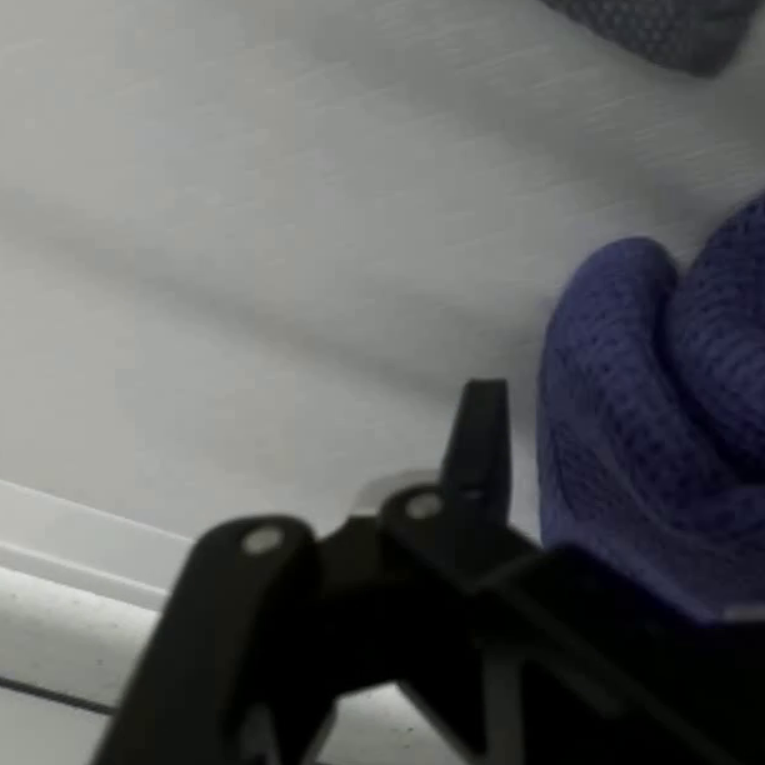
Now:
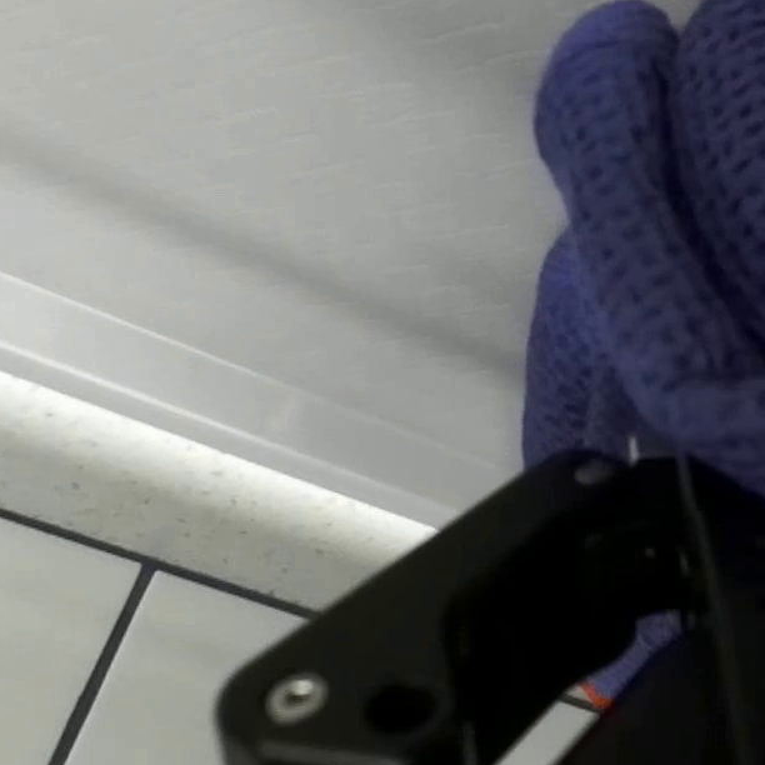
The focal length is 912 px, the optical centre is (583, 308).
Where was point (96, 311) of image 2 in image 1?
[114, 518]
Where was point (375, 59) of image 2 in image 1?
[337, 315]
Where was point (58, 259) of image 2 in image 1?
[80, 478]
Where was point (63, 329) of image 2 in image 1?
[85, 535]
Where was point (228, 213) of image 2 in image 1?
[223, 435]
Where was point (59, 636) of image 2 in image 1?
out of view
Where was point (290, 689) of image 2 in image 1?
on the gripper
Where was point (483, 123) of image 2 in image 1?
[429, 357]
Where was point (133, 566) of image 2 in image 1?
hidden
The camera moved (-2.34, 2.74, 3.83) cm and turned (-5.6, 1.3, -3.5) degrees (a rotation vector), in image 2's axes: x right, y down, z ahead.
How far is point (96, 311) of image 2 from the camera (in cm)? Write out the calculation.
Match in image 1: (114, 518)
Lens distortion: small
Corrected for the turn = (114, 518) rotated by (5.6, -1.3, 3.5) degrees = (86, 399)
Shift in y = 399 − 311 = 88 px
Pixels from centre = 399 − 308 = 91 px
Depth = (focal length × move down − pixels from centre × move ahead) ÷ shift = (912 × 2.74 − 91 × 3.83) ÷ 88 = (2498.88 − 348.53) ÷ 88 = 2150.35 ÷ 88 = 24.4 cm
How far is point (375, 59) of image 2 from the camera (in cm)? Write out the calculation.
Match in image 1: (337, 315)
Lens distortion: small
Corrected for the turn = (337, 315) rotated by (5.6, -1.3, 3.5) degrees = (316, 210)
Shift in y = 210 − 59 = 151 px
Pixels from centre = 210 − 308 = -98 px
Depth = (focal length × move down − pixels from centre × move ahead) ÷ shift = (912 × 2.74 − (-98) × 3.83) ÷ 151 = (2498.88 − (-375.34)) ÷ 151 = 2874.22 ÷ 151 = 19.0 cm
